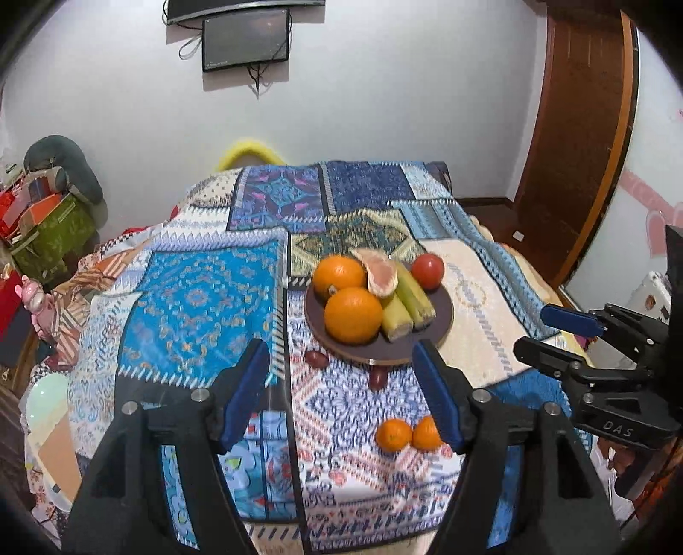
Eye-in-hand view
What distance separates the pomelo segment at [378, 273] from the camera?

It's roughly 30.6 centimetres from the lens.

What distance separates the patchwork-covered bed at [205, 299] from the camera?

It's roughly 32.0 centimetres from the lens.

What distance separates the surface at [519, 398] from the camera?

It's roughly 24.3 centimetres from the lens.

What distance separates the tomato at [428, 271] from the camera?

It's roughly 34.1 centimetres from the lens.

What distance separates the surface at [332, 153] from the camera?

It's roughly 131.9 centimetres from the lens.

